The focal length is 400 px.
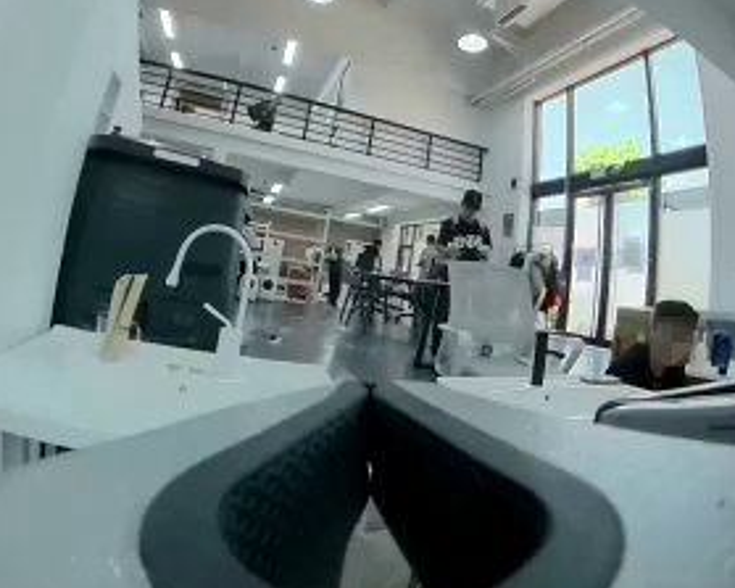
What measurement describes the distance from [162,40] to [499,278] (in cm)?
623.3

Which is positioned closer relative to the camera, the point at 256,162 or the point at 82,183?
the point at 82,183

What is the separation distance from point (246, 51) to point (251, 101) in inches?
33.66

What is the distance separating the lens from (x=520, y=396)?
1.232 metres

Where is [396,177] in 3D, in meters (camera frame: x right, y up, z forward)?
(0.498, 1.947, 6.527)

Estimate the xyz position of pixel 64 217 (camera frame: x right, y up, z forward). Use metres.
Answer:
(-0.780, 0.158, 0.873)

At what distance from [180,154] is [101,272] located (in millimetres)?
403

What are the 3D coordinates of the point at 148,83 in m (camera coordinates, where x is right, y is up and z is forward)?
(-3.355, 3.019, 4.967)

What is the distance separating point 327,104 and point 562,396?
19.944 feet

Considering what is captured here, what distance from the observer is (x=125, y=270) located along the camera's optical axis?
1.038 metres

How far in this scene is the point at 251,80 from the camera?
18.551 ft

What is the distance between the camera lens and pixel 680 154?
13.616 feet

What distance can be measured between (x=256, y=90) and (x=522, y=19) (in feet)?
15.114

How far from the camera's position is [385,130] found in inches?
252.70

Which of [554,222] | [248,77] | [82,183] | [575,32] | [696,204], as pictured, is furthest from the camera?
[554,222]

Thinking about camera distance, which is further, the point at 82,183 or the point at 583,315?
the point at 583,315

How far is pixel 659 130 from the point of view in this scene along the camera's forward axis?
439.4 cm

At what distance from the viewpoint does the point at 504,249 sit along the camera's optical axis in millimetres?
6867

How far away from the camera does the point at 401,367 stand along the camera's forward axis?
3.510m

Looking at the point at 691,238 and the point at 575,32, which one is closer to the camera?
the point at 691,238

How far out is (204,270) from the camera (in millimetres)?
1162

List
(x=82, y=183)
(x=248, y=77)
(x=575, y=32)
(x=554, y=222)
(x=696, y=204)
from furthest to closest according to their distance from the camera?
1. (x=554, y=222)
2. (x=248, y=77)
3. (x=575, y=32)
4. (x=696, y=204)
5. (x=82, y=183)

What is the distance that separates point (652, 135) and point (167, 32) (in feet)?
24.543
